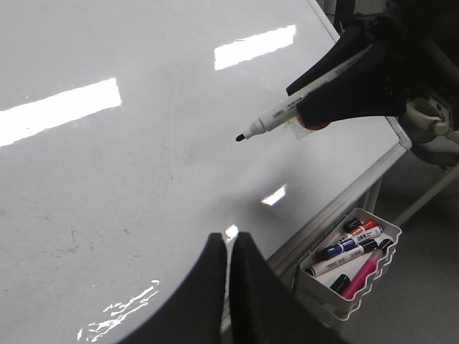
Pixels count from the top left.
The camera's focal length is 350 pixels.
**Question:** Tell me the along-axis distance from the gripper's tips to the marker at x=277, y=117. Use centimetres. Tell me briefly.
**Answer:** 16 cm more.

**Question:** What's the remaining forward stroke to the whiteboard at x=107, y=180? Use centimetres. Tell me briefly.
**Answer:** Around 15 cm forward.

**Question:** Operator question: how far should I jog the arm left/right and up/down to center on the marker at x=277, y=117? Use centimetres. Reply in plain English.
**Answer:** Needs 4 cm right and 1 cm up to point at the marker at x=277, y=117.

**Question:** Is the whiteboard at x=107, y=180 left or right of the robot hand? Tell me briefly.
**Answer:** Left, judging by the image.

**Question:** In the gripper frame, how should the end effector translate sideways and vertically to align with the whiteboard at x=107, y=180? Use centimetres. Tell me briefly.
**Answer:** It's 9 cm left and 4 cm down.

